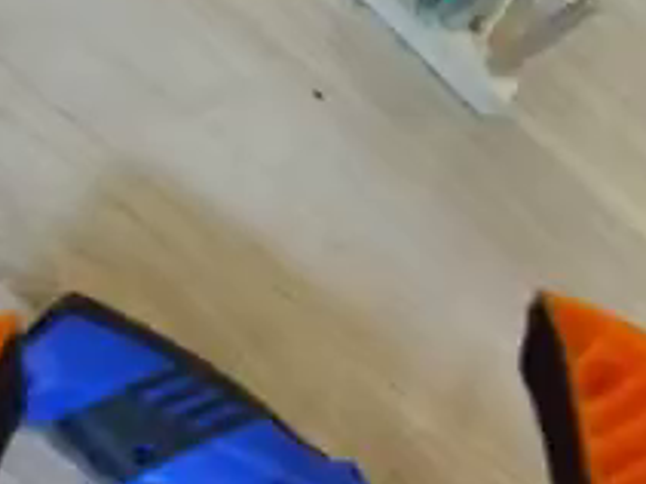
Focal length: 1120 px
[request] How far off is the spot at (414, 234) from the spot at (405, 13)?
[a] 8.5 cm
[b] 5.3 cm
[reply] [a] 8.5 cm
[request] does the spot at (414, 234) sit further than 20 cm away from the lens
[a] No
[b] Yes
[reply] [b] Yes
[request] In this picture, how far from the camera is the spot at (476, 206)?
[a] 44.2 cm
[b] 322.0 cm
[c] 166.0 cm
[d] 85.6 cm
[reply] [a] 44.2 cm
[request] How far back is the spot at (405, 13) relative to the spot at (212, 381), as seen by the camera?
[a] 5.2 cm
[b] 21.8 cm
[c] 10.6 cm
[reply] [c] 10.6 cm
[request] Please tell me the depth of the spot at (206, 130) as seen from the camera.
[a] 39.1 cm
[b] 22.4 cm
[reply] [a] 39.1 cm
